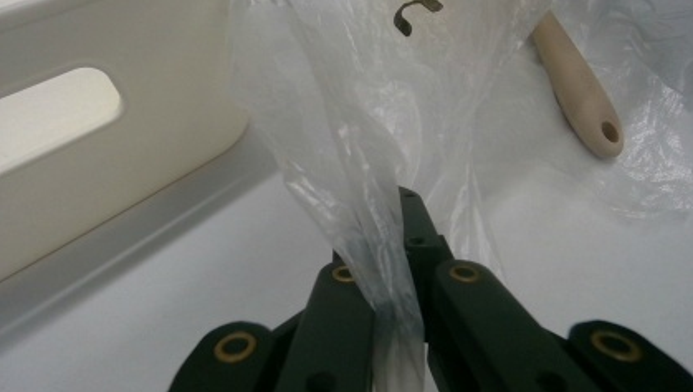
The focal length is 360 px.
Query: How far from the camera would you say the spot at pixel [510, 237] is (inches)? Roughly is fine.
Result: 6
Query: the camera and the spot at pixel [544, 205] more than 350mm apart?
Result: No
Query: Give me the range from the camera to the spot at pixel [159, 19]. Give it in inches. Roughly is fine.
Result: 5
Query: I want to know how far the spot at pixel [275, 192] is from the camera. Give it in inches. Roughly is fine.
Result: 7
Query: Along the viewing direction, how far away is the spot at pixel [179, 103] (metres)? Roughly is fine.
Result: 0.14
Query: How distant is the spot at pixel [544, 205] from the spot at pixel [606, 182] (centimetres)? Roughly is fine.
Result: 4
